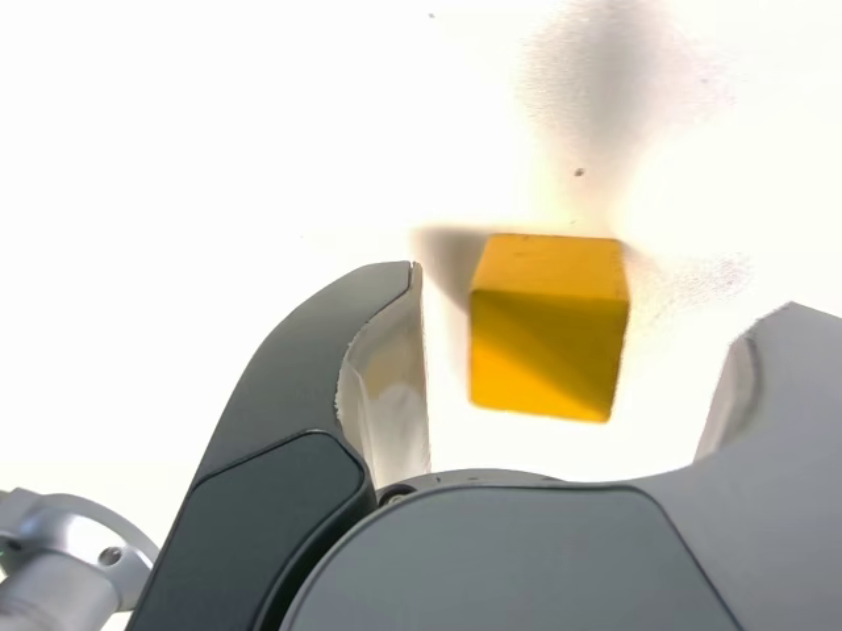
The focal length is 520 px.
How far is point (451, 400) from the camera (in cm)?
20.4
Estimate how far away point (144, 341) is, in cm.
23.4
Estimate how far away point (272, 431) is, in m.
0.075
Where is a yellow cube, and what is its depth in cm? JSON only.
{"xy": [547, 295], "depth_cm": 12.5}
